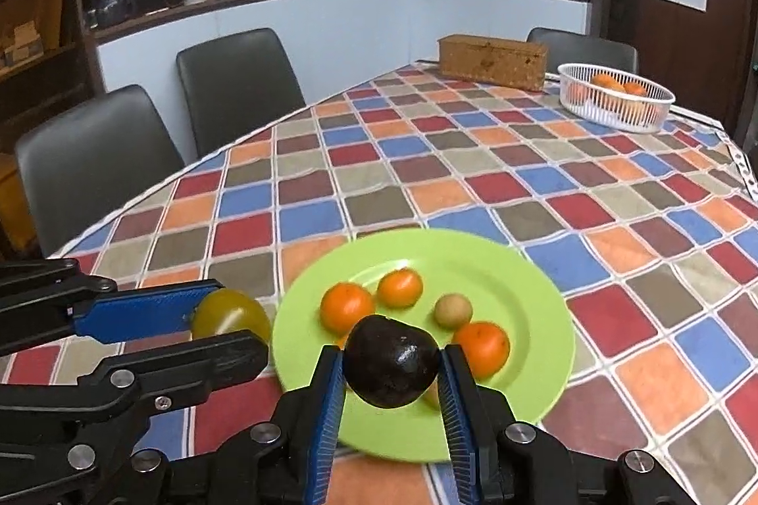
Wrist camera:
Which side edge of the image, right or left, would the green tomato seen at 226,309 reach if pushed sideways along the longest route out?
1: right
2: left
1
Is it wrong to say the green tomato seen at 226,309 isn't to the left of the dark plum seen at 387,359?
1: no
2: yes
2
With pixel x increasing to the right, is the image centre's x minus the green plate seen at 508,291's x-coordinate positive or negative?
1: negative
2: positive
1
